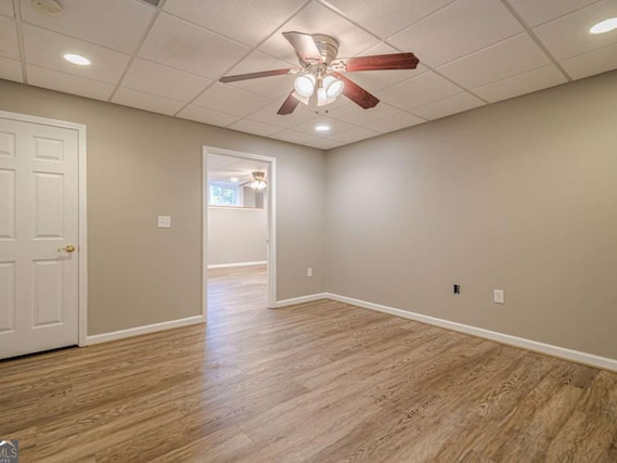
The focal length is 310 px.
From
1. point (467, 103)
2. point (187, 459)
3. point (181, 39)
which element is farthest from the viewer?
point (467, 103)

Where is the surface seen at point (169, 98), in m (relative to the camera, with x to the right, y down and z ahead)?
(-1.39, -1.33, 2.99)

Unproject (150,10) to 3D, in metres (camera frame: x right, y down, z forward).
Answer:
(-0.95, -1.32, 1.79)

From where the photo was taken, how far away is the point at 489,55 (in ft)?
7.76

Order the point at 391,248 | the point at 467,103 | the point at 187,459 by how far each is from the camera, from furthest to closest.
the point at 391,248 > the point at 467,103 > the point at 187,459

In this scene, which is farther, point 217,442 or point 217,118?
point 217,118

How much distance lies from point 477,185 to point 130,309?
4.01 m

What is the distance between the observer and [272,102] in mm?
3116

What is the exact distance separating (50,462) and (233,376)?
117 centimetres

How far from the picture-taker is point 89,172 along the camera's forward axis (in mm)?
2991

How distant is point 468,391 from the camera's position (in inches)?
89.8

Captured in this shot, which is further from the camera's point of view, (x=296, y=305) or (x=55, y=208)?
(x=296, y=305)

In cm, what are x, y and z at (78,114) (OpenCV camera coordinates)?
(-227, -116, 293)

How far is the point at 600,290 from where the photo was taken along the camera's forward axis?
8.89ft

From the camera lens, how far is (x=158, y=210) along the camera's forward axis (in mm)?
3434

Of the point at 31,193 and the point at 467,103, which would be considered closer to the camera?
the point at 31,193

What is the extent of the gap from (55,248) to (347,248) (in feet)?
11.9

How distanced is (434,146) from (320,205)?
1.96 m

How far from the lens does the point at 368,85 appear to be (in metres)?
2.77

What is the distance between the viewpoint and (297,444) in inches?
67.0

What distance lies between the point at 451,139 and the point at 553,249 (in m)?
1.55

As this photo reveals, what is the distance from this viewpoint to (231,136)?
4003 millimetres

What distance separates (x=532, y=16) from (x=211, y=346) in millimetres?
3576
